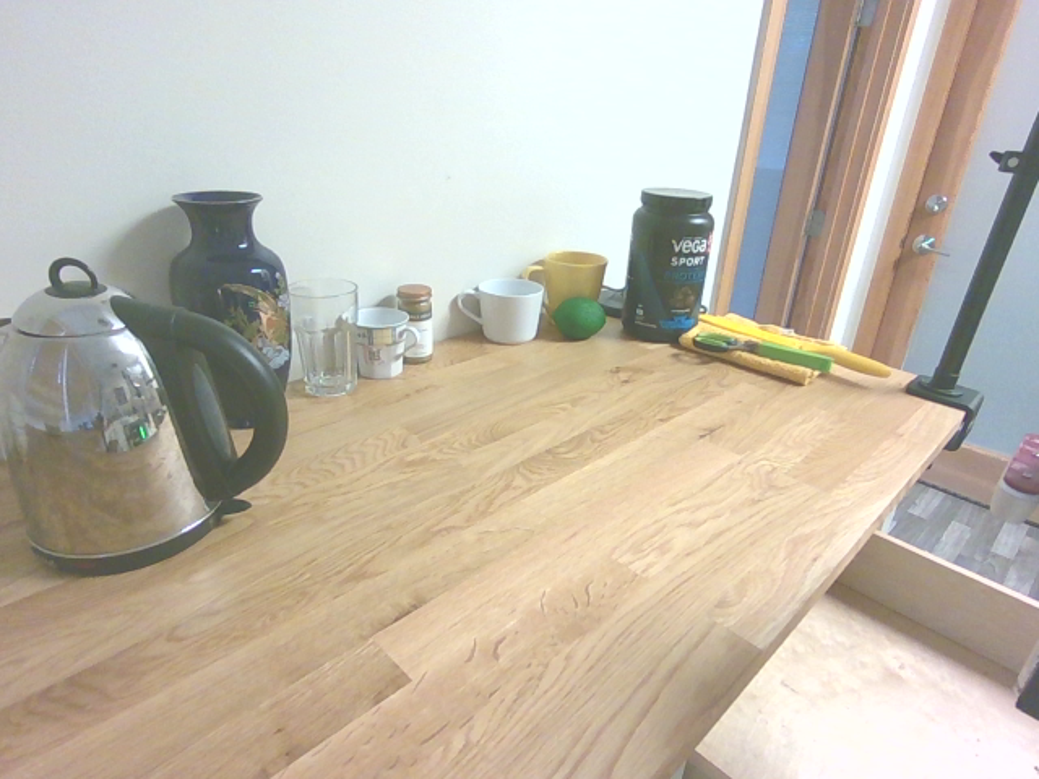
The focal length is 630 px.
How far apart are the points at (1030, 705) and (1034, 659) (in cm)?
4.8
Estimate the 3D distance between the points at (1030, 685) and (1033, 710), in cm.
2.1
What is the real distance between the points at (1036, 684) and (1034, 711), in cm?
2.6
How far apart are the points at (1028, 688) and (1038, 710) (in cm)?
1.7
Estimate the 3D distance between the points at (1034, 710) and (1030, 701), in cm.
0.7
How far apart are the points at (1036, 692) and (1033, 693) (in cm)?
0.3
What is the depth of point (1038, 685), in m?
0.439
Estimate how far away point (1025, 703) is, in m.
0.451
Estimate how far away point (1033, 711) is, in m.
0.449
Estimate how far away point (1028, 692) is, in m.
0.446
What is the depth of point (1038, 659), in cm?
48.0
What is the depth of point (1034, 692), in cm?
44.3
